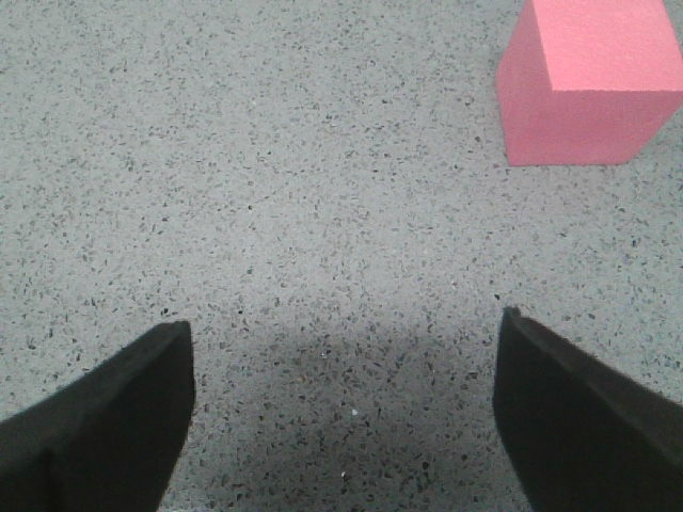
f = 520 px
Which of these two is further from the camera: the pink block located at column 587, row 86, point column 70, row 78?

Point column 70, row 78.

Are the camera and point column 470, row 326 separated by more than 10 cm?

Yes.

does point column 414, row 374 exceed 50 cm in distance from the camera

No.

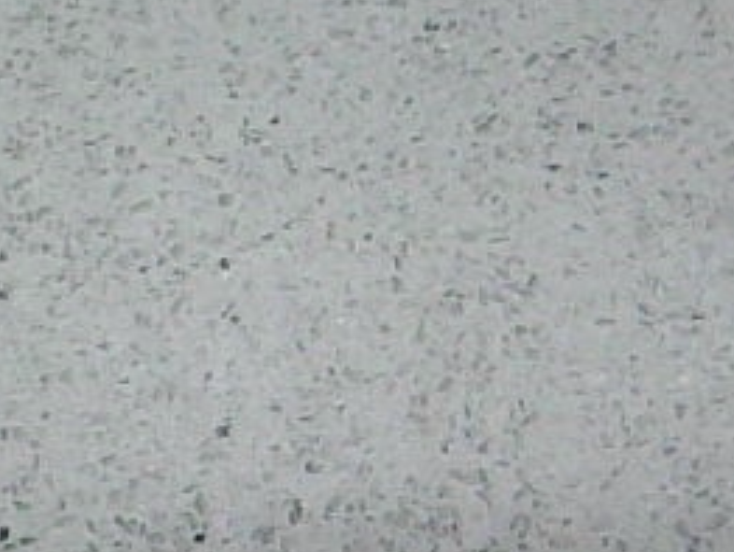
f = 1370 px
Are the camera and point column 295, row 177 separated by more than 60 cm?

No.

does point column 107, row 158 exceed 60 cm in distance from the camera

No.

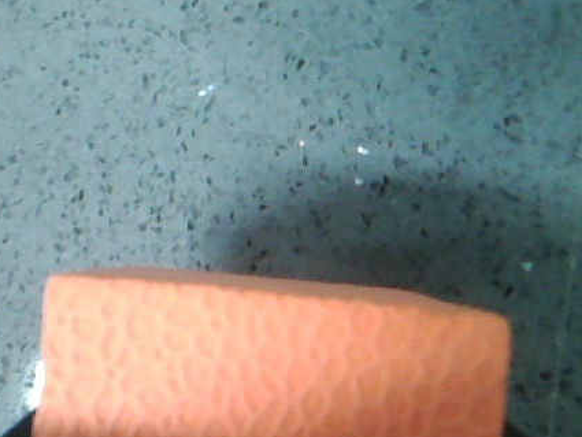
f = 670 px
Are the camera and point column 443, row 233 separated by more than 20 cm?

No.

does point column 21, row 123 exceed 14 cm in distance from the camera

Yes.

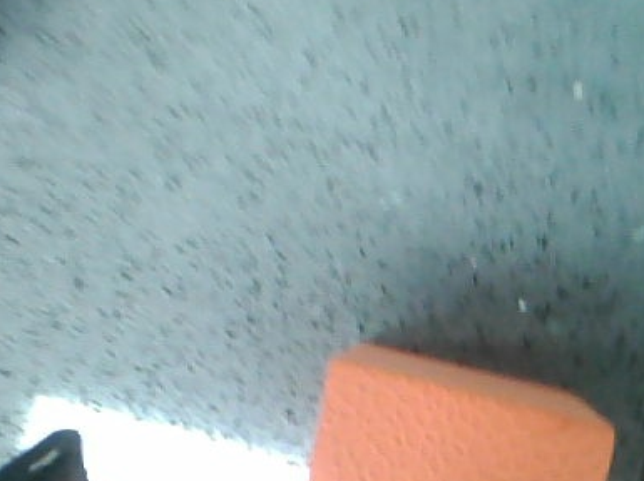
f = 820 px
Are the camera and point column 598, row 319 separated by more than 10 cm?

Yes.

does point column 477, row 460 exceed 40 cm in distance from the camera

No.

